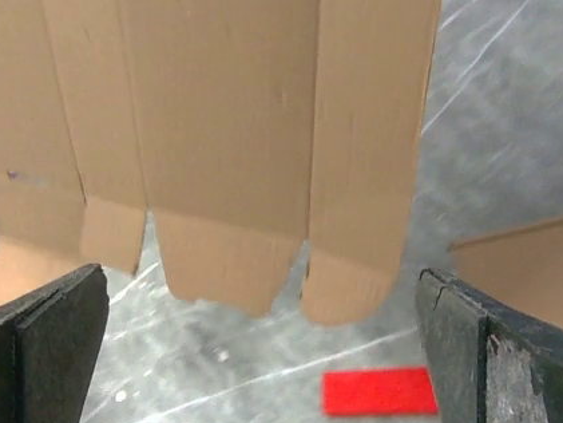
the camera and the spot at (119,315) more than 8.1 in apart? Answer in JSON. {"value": true}
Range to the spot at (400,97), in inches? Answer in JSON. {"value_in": 8.0}
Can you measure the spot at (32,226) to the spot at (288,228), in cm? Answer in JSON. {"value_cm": 18.3}
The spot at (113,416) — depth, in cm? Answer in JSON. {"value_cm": 42.0}
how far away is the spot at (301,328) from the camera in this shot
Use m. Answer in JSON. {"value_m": 0.398}
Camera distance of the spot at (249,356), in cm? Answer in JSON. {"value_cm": 40.3}
